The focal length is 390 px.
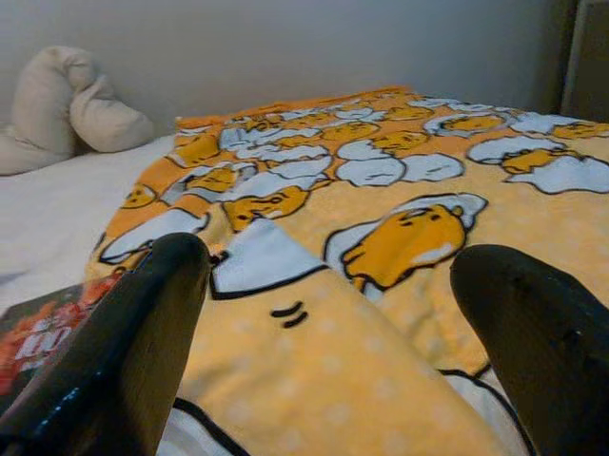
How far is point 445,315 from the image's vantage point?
0.295 m

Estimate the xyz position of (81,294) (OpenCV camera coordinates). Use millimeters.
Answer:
(-210, 63, 357)

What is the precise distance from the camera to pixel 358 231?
1.417 feet

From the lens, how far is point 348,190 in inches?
21.77

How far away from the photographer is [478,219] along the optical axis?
0.410 m

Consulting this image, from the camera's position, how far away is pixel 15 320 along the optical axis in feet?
1.172

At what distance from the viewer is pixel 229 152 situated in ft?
2.819

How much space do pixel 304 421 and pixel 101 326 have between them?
6.78 inches

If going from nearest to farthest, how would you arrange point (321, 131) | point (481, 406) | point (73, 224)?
point (481, 406) → point (73, 224) → point (321, 131)

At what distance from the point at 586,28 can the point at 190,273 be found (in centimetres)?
164.3

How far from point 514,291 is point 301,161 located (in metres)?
0.656

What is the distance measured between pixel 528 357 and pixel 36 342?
37.3cm

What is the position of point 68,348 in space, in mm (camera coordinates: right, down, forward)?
(-36, 19, 59)

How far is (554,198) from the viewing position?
0.432m

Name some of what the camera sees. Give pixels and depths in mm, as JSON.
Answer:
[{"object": "blanket", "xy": [315, 360], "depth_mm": 225}]

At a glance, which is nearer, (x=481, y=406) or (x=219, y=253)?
(x=481, y=406)

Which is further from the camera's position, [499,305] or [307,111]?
[307,111]

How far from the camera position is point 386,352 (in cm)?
22.7
